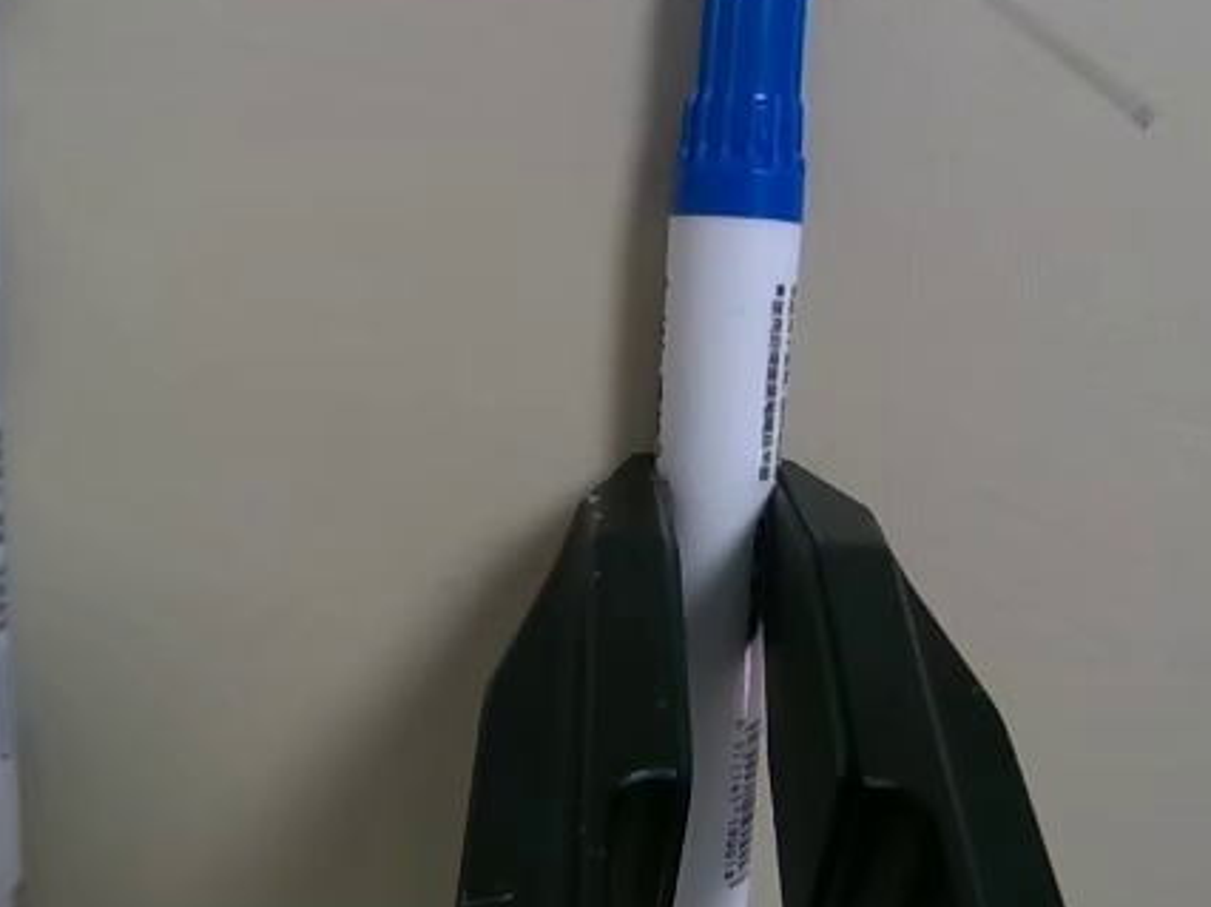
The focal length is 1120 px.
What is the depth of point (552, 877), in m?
0.074
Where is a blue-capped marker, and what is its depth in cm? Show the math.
Pixel: (743, 69)
Edge pixels: (664, 419), (780, 428)
Size in the image = √((780 − 664)² + (428 − 419)²) = 116 px
Real size ≈ 1.2 cm
Depth = focal length × real size / size in the image = 1120 × 1.2 / 116 = 11.6 cm
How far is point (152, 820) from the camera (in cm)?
12.9
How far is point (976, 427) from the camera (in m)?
0.134
